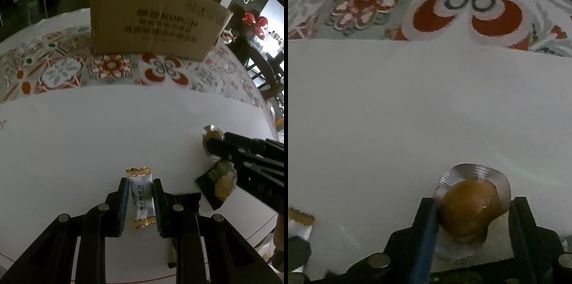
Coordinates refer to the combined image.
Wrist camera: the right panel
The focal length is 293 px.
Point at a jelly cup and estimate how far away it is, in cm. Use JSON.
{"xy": [472, 211], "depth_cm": 11.2}
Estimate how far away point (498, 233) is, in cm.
12.6
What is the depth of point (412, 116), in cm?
16.1
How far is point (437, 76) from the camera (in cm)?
16.8
